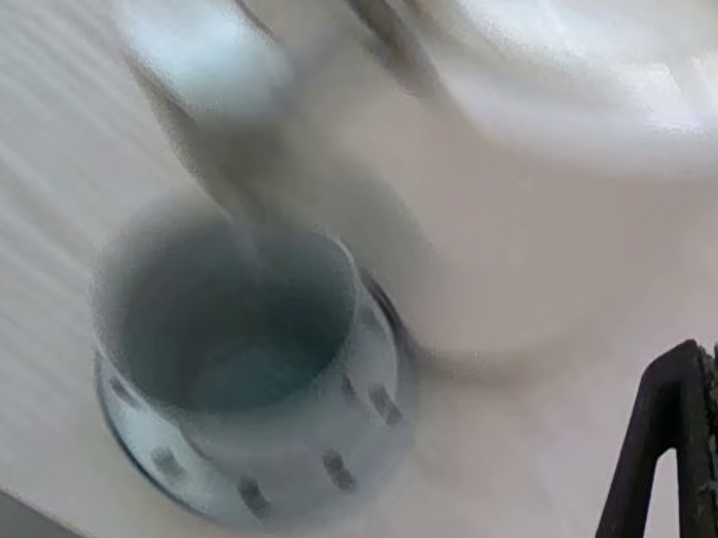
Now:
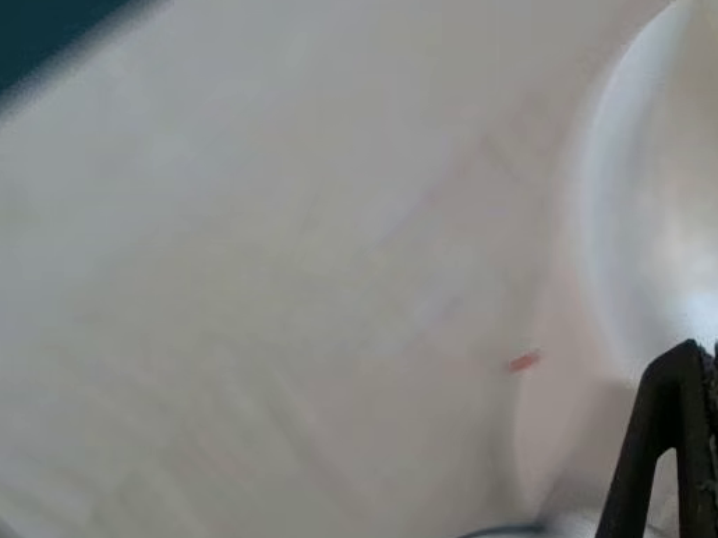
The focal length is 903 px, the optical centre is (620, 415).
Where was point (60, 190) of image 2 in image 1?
out of view
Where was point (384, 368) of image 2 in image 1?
[96, 108]
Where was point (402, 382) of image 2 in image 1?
[119, 121]
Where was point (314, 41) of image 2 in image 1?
out of view
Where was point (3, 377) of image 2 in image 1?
out of view
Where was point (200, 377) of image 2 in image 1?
out of view
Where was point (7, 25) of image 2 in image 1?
out of view
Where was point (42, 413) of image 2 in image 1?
out of view
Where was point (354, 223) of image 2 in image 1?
out of view
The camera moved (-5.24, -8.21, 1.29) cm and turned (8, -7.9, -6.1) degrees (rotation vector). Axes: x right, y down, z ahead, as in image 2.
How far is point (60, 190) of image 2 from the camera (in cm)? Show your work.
Same point in image 1: out of view, so can't triangulate
Depth ≈ 45.0 cm
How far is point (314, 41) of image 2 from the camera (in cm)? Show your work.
Same point in image 1: out of view, so can't triangulate
Depth ≈ 50.1 cm
